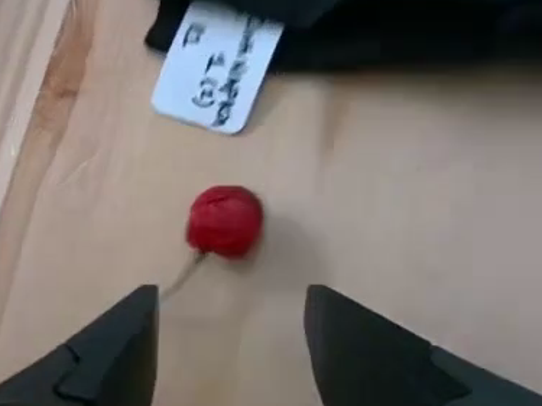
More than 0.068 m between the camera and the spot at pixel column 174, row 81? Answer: yes
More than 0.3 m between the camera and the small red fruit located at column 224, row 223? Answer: no
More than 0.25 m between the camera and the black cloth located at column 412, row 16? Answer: no
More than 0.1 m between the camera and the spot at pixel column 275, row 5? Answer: yes
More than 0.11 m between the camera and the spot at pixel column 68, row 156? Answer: yes
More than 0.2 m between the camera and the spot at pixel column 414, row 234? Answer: no
